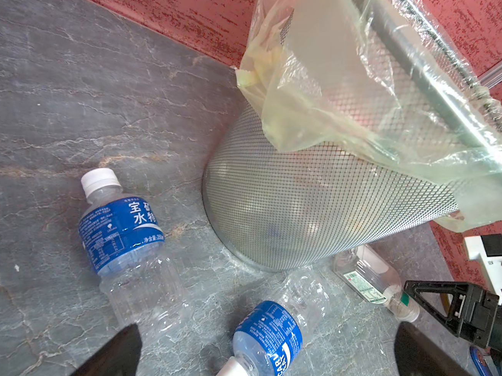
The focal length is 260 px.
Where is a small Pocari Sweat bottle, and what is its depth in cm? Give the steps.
Location: (271, 333)
Opposite edges: (244, 318), (296, 356)
Size in pixels = sqrt((296 - 244)**2 + (356 - 318)**2) = 64 px
Actual size ~ 6.3 cm
Depth = focal length * actual size / size in pixels = 260 * 6.3 / 64 = 25.6 cm
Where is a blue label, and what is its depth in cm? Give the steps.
Location: (118, 228)
Opposite edges: (106, 205), (128, 251)
Size in pixels = sqrt((128 - 106)**2 + (251 - 205)**2) = 51 px
Actual size ~ 4.4 cm
Depth = focal length * actual size / size in pixels = 260 * 4.4 / 51 = 22.4 cm
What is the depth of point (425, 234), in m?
0.702
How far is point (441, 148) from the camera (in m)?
0.144
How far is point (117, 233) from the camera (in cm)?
22.4
